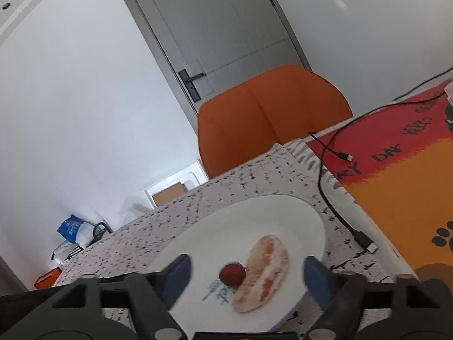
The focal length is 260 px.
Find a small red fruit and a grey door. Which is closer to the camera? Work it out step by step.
Small red fruit: at (232, 273), depth ≈ 23.8 cm
Grey door: at (211, 24), depth ≈ 141.0 cm
Compare the depths: 23.8 < 141.0
Closer: small red fruit
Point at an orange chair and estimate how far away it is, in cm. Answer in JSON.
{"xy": [269, 113], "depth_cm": 79.5}
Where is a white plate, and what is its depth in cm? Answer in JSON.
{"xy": [204, 232], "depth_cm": 31.5}
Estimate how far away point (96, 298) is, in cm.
7.0
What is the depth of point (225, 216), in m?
0.32
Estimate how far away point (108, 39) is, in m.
1.36
